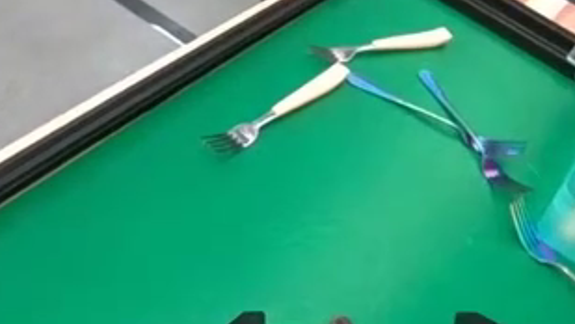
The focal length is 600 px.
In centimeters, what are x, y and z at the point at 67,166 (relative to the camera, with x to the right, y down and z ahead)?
(-18.4, 0.5, 51.4)

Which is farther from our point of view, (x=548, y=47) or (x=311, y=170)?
(x=548, y=47)

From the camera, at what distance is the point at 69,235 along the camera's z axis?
0.470 metres

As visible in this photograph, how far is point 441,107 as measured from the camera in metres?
0.672

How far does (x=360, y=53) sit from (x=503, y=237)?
27.1 centimetres

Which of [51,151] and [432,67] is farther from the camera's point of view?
[432,67]

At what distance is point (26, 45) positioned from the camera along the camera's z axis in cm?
183.5

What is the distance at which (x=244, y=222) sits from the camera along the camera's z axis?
0.513m

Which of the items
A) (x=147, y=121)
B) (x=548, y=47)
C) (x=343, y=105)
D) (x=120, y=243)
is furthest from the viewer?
(x=548, y=47)

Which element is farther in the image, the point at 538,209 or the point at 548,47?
the point at 548,47

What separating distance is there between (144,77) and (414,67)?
12.20 inches

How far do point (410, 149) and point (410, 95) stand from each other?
84 millimetres

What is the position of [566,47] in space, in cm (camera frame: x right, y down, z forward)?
(36.5, -14.8, 79.6)

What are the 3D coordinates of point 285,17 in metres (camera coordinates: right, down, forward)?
(-0.002, -0.162, 0.711)

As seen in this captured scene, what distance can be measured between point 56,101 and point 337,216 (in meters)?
1.370

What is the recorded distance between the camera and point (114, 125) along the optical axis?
0.550 metres

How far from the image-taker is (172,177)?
0.529m

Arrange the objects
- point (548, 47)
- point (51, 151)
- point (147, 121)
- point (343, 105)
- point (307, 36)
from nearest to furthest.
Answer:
point (51, 151) → point (147, 121) → point (343, 105) → point (307, 36) → point (548, 47)

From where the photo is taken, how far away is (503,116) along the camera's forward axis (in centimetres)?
68.6

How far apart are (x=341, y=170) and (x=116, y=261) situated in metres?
0.227

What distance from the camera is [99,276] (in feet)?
1.481

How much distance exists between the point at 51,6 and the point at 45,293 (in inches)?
68.77

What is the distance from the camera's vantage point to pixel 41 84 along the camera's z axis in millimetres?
1741
